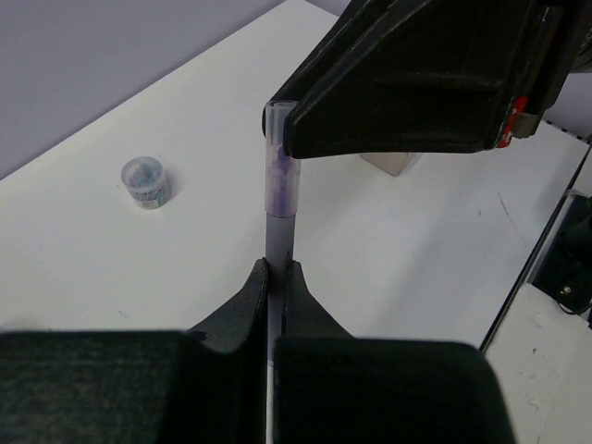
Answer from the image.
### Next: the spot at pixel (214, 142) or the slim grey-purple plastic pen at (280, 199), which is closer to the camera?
The slim grey-purple plastic pen at (280, 199) is in front.

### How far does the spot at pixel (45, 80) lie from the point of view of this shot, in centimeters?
The depth is 53.2 centimeters.

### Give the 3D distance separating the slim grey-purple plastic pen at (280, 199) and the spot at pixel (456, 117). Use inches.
Looks like 2.8 inches.

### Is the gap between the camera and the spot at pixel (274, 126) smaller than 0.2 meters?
Yes.

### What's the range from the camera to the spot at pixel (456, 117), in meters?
The spot at pixel (456, 117) sits about 0.132 meters away.

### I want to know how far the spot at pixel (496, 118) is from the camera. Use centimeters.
Its depth is about 13.2 centimeters.

